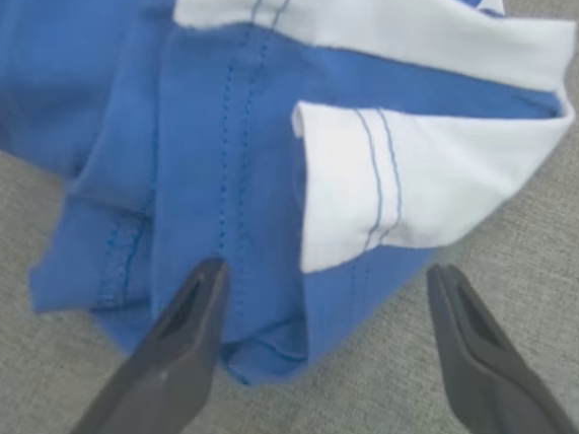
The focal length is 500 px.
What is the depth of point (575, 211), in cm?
15.1
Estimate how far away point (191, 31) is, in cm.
9.4
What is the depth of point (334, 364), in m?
0.14
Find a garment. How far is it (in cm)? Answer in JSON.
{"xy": [265, 76], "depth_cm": 9.9}
